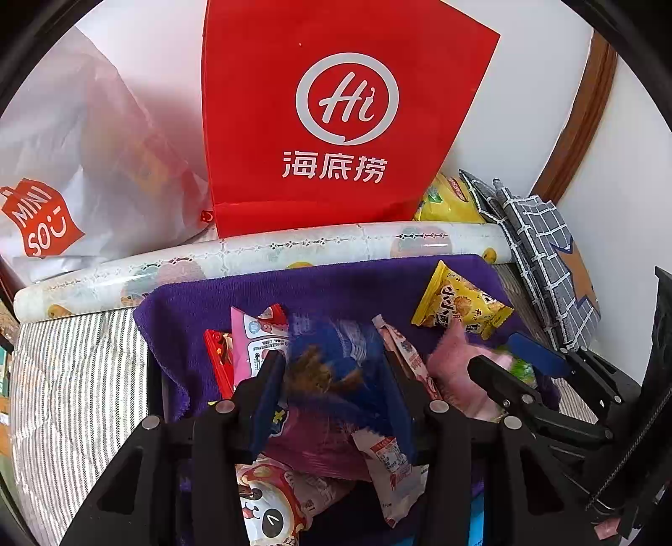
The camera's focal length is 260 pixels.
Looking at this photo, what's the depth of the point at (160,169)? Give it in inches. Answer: 6.9 inches
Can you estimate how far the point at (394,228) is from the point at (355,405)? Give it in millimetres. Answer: 179 millimetres
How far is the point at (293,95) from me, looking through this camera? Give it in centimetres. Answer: 15.0 centimetres
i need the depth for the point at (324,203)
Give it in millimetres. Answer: 242 millimetres
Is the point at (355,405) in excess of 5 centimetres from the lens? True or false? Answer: true
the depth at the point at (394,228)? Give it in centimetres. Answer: 24.3 centimetres
